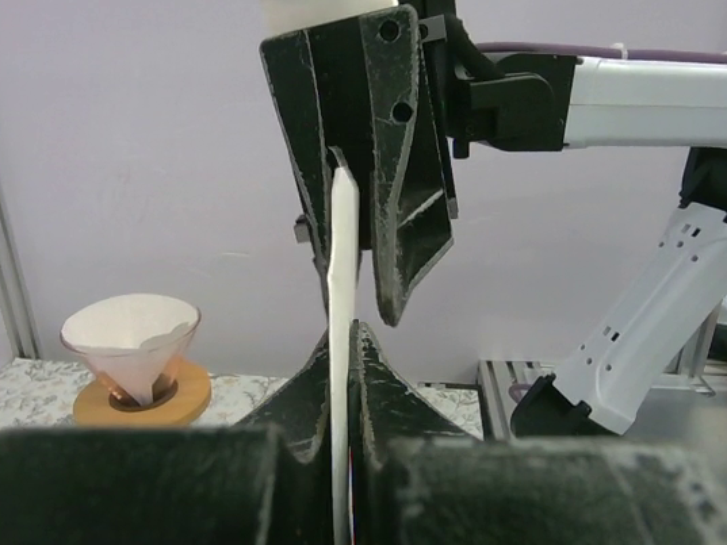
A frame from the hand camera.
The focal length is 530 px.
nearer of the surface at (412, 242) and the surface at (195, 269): surface at (412, 242)
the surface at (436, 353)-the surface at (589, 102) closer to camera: surface at (589, 102)
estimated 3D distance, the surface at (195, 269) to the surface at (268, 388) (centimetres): 21.1
